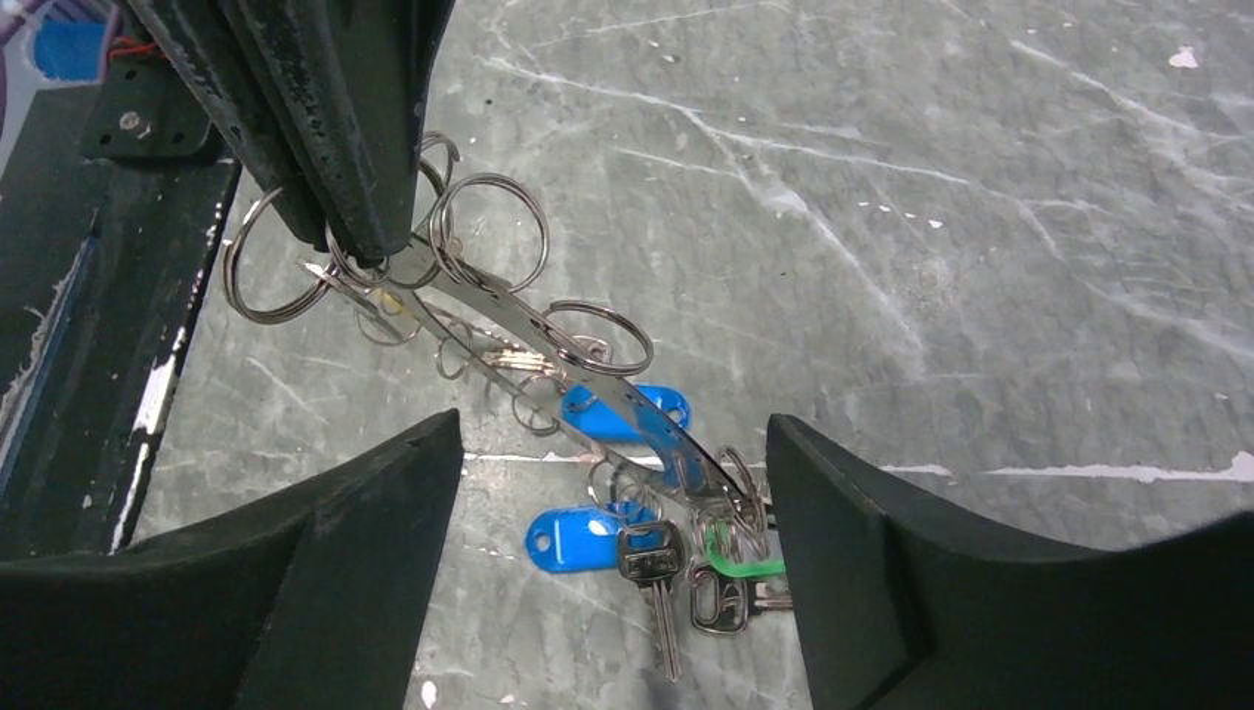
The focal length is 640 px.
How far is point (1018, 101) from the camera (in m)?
0.28
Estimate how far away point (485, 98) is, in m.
0.31
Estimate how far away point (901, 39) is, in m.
0.29
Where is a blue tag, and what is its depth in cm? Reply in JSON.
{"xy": [573, 533], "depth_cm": 23.3}
